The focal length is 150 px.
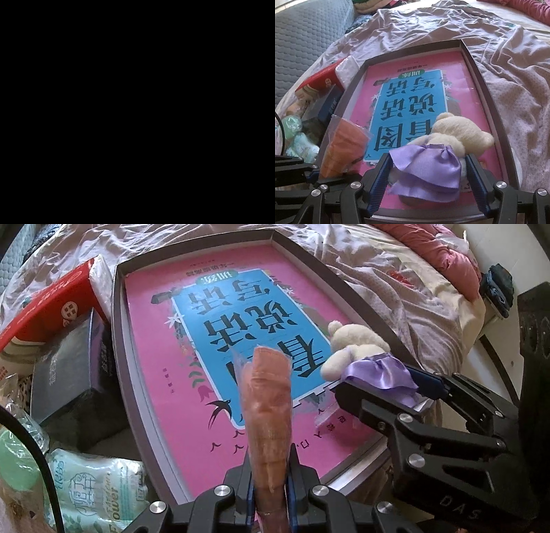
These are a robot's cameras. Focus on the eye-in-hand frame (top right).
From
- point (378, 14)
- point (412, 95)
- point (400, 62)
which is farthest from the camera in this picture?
point (378, 14)

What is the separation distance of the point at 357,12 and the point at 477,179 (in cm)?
210.3

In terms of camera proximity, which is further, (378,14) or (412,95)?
(378,14)

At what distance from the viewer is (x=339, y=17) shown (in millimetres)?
1154

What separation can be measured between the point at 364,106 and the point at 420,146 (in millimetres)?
177

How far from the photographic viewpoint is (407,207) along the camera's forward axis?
0.405ft

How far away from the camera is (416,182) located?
3.55 inches

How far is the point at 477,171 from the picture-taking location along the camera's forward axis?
8.4cm

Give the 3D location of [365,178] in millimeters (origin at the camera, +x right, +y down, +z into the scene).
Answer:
(-31, 42, 84)

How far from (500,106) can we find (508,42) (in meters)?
0.190

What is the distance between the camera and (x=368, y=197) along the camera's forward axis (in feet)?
0.228

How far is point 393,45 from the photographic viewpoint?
1.482ft

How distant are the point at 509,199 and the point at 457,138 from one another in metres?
0.061

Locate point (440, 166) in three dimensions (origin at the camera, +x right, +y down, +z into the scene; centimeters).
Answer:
(1.8, 3.6, 9.1)

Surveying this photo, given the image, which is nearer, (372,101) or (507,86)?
(507,86)

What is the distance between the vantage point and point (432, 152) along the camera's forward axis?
98 mm

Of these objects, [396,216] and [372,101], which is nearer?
[396,216]

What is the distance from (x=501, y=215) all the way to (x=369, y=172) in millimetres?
83

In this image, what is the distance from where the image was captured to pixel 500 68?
8.27 inches

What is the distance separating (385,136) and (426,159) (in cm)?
10.8

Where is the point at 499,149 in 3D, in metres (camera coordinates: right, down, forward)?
(0.087, 0.038, 0.125)

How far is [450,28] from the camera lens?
368 mm

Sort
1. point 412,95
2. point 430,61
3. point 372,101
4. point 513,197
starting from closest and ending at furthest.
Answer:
1. point 513,197
2. point 412,95
3. point 372,101
4. point 430,61
